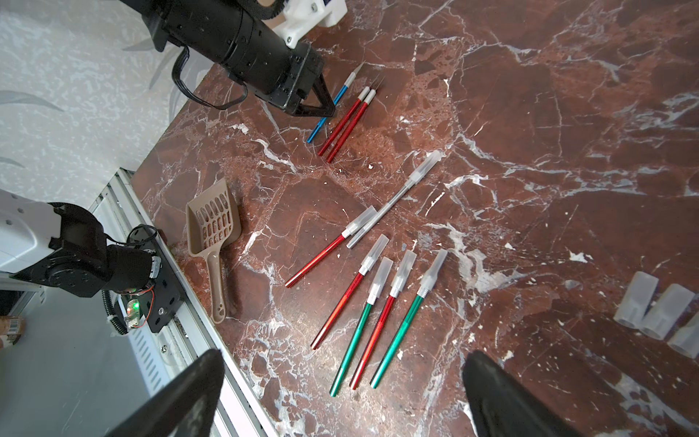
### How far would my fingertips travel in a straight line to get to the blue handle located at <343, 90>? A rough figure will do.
approx. 36cm

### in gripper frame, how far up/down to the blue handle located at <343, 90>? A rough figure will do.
up by 9cm

